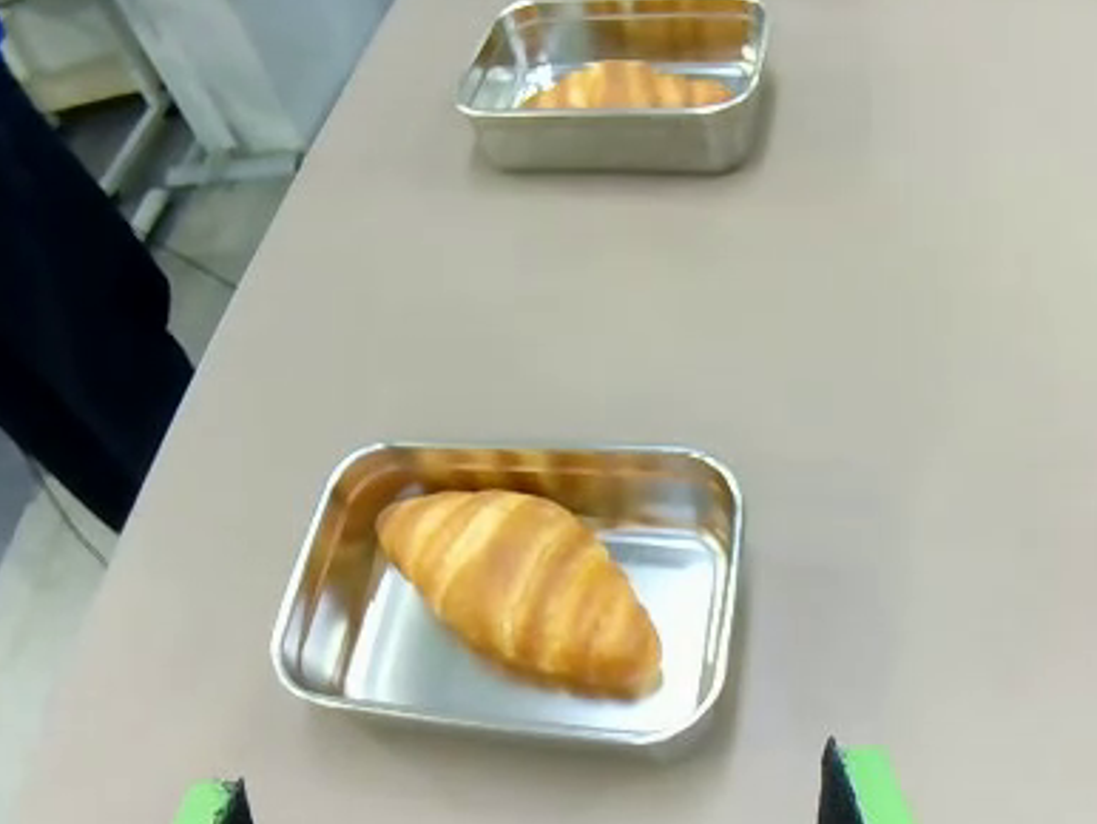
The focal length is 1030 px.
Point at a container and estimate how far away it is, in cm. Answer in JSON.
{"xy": [359, 643], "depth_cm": 46.6}
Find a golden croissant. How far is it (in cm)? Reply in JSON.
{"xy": [504, 564], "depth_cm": 42.2}
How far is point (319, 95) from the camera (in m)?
2.12
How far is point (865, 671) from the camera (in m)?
0.40
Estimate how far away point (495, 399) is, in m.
0.53
